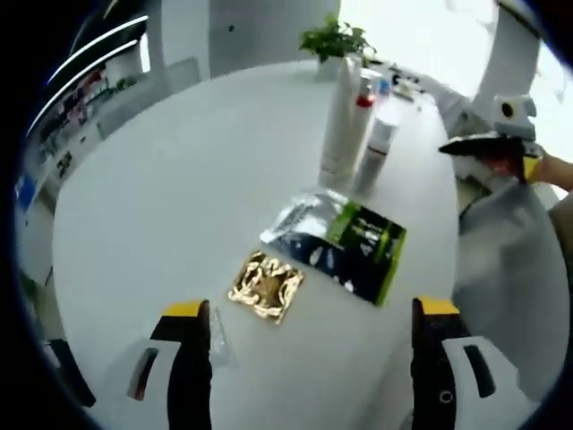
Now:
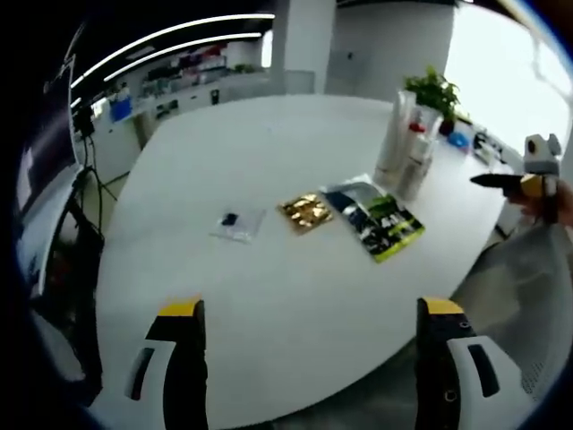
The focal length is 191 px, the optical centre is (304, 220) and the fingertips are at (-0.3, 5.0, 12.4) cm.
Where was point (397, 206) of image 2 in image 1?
[367, 213]
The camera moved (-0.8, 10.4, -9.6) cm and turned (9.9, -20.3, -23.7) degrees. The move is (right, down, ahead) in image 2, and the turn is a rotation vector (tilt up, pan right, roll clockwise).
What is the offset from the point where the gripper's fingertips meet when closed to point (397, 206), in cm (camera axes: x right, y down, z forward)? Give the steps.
In image 1: (367, 213)
Lens distortion: small
Without the rotation = (367, 213) rotated by (-9.9, 20.3, 23.7) degrees = (446, 296)
Parallax in y = 296 - 206 = 90 px
Pixels from centre = 296 - 220 = 76 px
Depth = (focal length · move down - pixels from centre · move ahead) / parallax = (191 · 10.4 - 76 · (-9.6)) / 90 = (1986.4 - (-729.6)) / 90 = 2716 / 90 = 30.2 cm
Right of the camera ≈ 16.1 cm
Down from the camera ≈ -2.4 cm
From the fingertips = (right, down, depth) - fingertips = (16.1, -2.4, 30.2) - (-0.3, 5.0, 12.4) = (16.4, -7.4, 17.8) cm
Would the fingertips close on that exact spot? no
